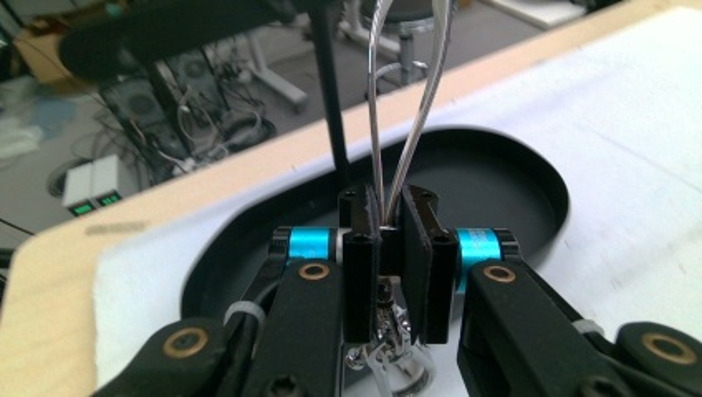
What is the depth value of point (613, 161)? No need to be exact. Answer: 13 inches
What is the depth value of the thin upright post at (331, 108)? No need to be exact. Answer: 10 inches
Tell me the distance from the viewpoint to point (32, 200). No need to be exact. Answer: 57 inches
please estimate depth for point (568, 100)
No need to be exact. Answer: 15 inches
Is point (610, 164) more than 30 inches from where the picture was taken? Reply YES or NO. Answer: NO
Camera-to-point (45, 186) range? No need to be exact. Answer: 59 inches
